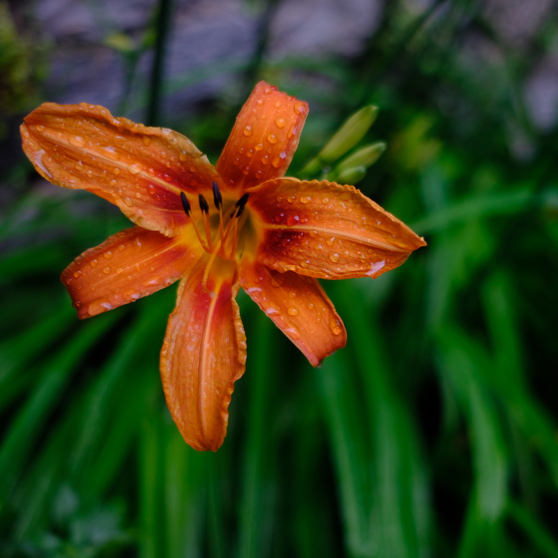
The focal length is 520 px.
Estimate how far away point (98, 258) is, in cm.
13.8
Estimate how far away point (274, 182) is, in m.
0.143
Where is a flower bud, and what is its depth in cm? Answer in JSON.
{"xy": [349, 134], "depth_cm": 16.5}
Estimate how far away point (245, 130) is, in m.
0.144
